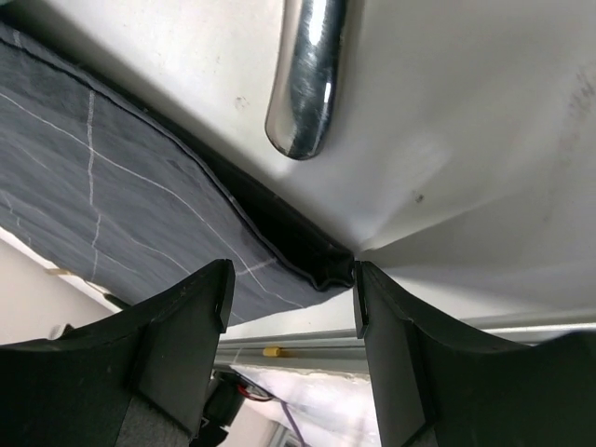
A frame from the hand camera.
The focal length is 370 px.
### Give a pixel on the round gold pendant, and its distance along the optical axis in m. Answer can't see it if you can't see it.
can't see it

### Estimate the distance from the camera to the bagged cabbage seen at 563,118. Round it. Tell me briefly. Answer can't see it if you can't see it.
can't see it

### distance camera the point at 527,247
Round it. Use a full sentence.
Judging by eye, the point at 527,247 is 0.10 meters from the camera.

### Could you tell me how far apart the shiny metal handle seen at 303,84 and the point at 485,98 really are? Round it. Use a full sentence. Answer can't see it if you can't see it.
The straight-line distance between the shiny metal handle seen at 303,84 and the point at 485,98 is 0.04 meters.

